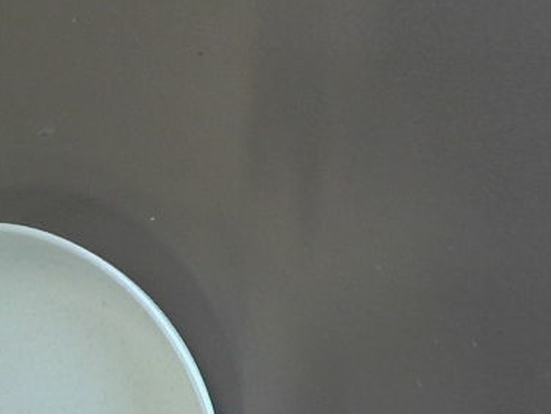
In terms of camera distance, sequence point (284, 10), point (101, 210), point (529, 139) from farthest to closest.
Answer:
point (101, 210), point (284, 10), point (529, 139)

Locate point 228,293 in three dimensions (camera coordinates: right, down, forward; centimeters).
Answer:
(-2.1, 3.8, 30.1)

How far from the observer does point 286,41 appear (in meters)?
0.283

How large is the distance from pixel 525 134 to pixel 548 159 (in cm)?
1.3

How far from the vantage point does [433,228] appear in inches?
10.60

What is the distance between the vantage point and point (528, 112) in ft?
0.834

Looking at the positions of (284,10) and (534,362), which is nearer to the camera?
(534,362)

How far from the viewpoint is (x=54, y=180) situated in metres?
0.324

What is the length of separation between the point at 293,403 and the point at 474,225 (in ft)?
0.360

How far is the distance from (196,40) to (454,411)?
19.1cm

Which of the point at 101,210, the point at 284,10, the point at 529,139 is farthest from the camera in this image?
the point at 101,210

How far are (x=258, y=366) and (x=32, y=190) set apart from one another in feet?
0.446

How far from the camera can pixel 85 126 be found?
1.040 feet

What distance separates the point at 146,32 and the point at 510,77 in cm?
15.9

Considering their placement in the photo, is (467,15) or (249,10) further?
(249,10)

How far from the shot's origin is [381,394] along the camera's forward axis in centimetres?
28.2

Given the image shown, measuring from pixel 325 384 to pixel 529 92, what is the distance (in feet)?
0.482

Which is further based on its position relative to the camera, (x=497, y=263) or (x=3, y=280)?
(x=3, y=280)

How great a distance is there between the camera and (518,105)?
0.255 metres

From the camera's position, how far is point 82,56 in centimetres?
31.4

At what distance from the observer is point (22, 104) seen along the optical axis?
32.6 cm

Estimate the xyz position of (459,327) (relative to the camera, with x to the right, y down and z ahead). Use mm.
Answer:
(75, 49, 269)

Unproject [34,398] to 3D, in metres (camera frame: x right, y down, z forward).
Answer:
(-0.114, 0.091, 0.332)
